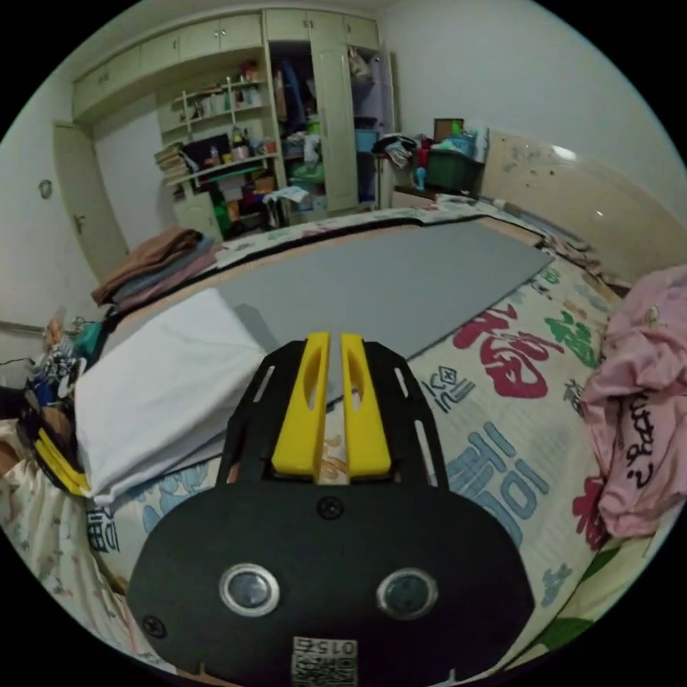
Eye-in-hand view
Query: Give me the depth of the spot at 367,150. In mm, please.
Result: 2804 millimetres.
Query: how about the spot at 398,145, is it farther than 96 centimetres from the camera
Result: Yes.
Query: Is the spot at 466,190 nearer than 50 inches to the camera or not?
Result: No.
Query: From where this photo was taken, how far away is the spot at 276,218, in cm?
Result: 273.8 centimetres.
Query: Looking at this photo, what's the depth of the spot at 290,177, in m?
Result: 2.746 metres.
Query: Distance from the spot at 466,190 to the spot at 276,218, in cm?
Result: 248.5 centimetres.
